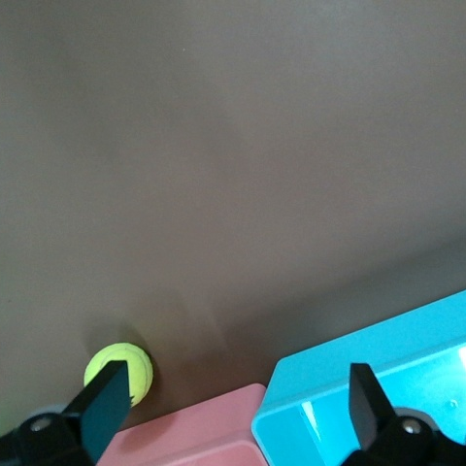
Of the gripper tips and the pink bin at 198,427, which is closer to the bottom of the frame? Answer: the pink bin at 198,427
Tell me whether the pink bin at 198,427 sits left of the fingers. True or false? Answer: true
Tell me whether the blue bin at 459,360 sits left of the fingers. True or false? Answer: false
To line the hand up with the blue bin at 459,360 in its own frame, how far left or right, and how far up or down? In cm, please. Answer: 20.4 cm to the right / 9.0 cm down
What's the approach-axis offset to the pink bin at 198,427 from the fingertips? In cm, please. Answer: 17.3 cm
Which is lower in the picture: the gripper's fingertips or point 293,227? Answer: the gripper's fingertips
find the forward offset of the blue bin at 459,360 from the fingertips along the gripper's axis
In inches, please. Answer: 7.8 in
